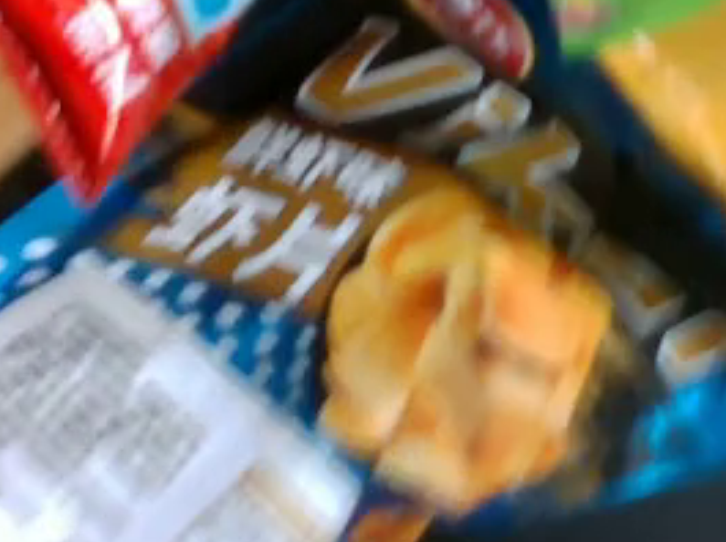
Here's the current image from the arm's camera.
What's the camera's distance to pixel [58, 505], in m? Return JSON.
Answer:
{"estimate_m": 0.32}
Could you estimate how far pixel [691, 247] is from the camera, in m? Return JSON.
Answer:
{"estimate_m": 0.37}
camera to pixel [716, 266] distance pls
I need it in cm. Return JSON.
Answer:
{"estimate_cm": 37}
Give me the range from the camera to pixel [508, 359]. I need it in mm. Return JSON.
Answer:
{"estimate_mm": 345}
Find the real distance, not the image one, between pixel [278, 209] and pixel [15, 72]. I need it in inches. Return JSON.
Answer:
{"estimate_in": 3}
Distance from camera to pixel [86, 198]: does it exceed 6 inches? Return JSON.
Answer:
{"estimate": true}
